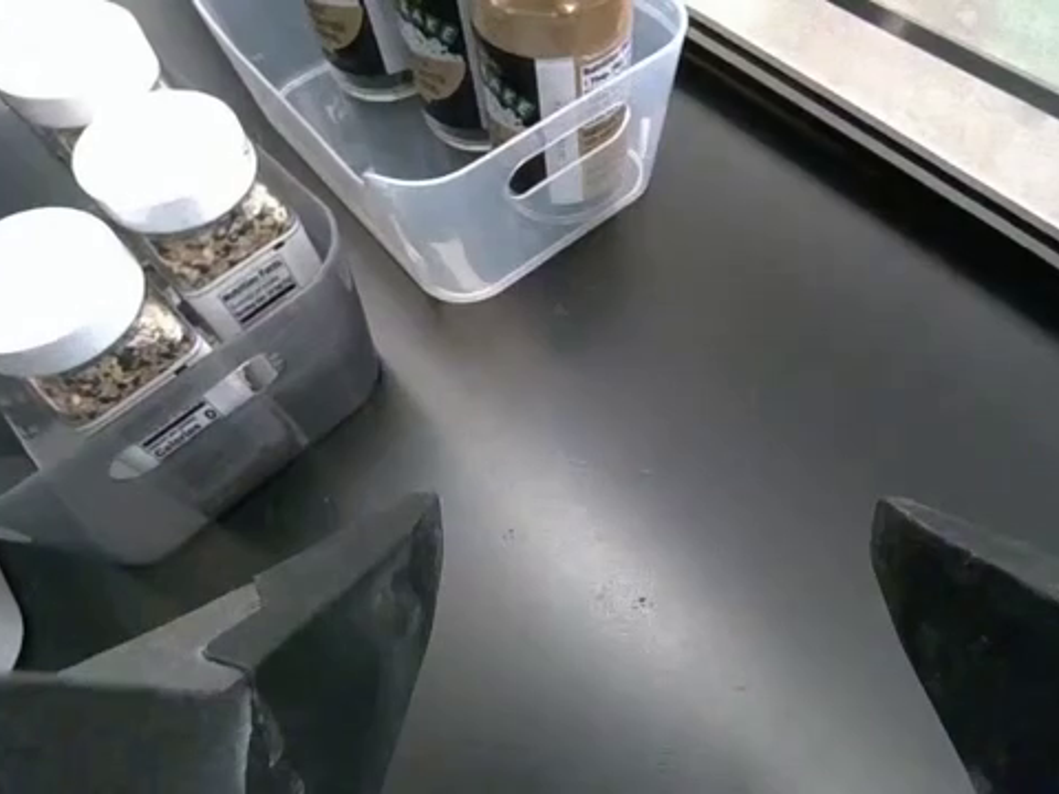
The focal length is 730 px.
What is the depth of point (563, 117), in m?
0.256
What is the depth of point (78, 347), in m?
0.180
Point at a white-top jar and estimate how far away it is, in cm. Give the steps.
Pixel: (162, 157)
Edges: (152, 248), (254, 153)
Size in the image = sqrt((254 - 152)^2 + (248 - 153)^2) = 139 px
True size: about 4.0 cm
Depth = focal length * true size / size in the image = 730 * 4.0 / 139 = 21.0 cm
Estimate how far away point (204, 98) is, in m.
0.213
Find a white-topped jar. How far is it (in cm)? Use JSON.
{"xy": [45, 305], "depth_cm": 18.0}
